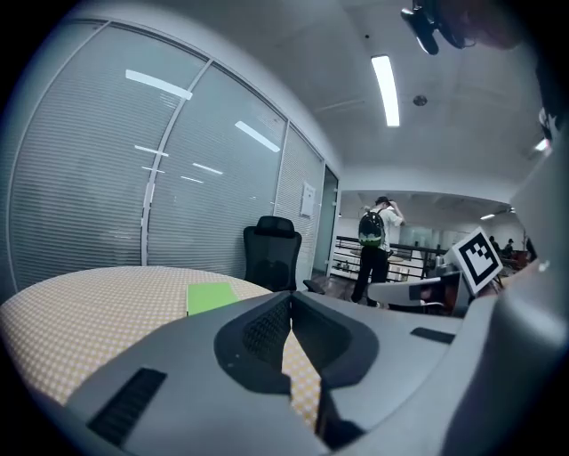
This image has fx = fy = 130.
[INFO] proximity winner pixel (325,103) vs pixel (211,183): Pixel (211,183).
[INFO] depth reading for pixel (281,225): 1144mm.
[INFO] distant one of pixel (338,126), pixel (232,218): Pixel (338,126).
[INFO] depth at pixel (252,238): 1100mm.
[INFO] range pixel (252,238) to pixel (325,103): 2392mm.
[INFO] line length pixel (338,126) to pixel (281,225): 2534mm.
